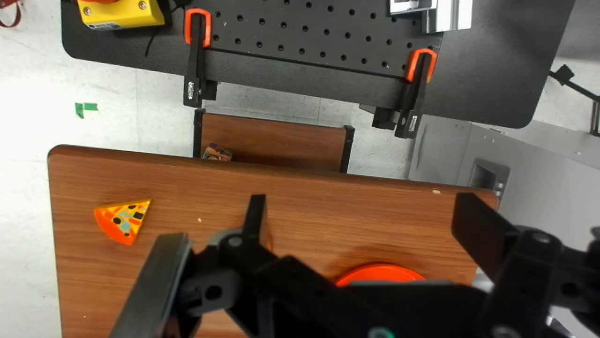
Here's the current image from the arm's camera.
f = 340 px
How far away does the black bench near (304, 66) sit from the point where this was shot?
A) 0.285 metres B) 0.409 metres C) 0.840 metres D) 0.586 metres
B
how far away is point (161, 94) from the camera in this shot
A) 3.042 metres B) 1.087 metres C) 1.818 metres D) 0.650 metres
B
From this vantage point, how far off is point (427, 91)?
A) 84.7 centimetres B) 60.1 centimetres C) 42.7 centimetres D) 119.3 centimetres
C
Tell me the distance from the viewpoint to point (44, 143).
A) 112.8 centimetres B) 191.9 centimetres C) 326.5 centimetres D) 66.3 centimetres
A
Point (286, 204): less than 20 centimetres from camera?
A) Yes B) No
B
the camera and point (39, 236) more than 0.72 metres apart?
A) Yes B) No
A
